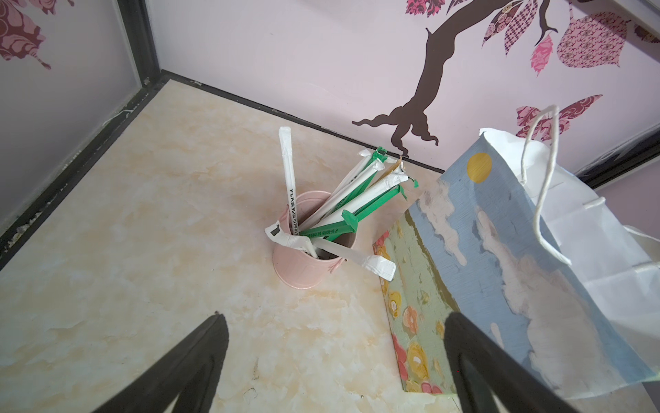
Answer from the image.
The camera sees the surface at column 113, row 73 at a depth of 42.5 cm.
Measured point to point, the surface at column 285, row 111 and the surface at column 367, row 60 are 22.4 cm apart.
Between the surface at column 367, row 60 and the surface at column 320, row 289, the one more in the foreground is the surface at column 320, row 289.
Seen from the camera, the surface at column 365, row 35 lies further off than the surface at column 446, row 235 by about 17.5 cm.
In this image, the depth of the surface at column 285, row 111 is roughly 58.0 cm.
By my estimate, the surface at column 348, row 349 is 33.1 cm from the camera.
